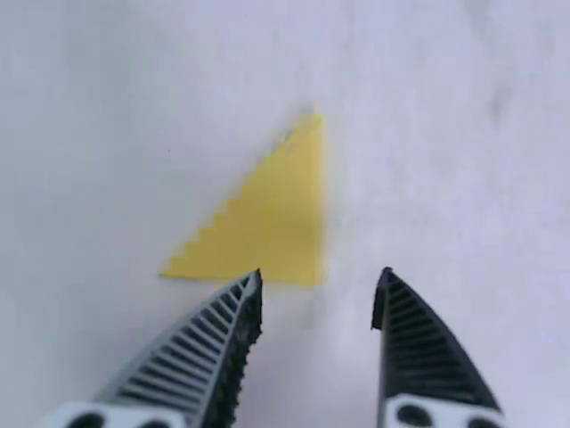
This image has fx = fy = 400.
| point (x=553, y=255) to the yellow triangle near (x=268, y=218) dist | 10.9 cm |
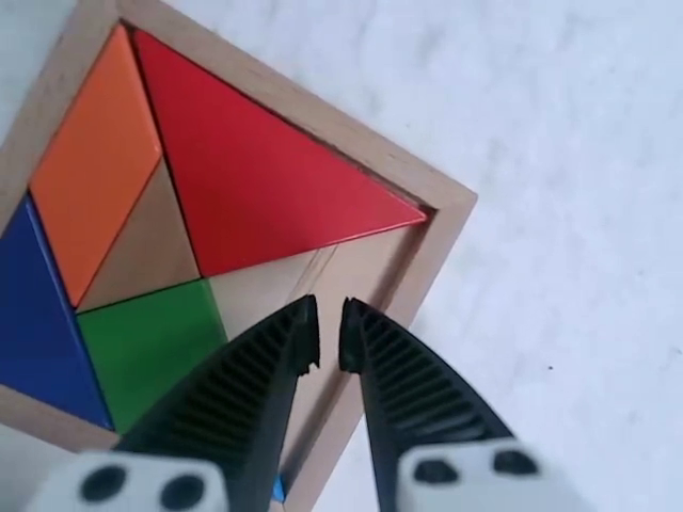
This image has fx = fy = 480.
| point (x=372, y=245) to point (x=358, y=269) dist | 0.9 cm |
